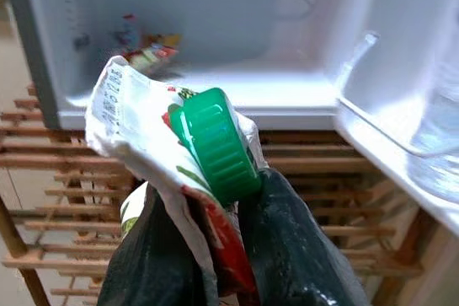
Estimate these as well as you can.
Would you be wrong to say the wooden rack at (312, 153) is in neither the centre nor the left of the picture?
no
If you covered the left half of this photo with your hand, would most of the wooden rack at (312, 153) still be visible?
yes
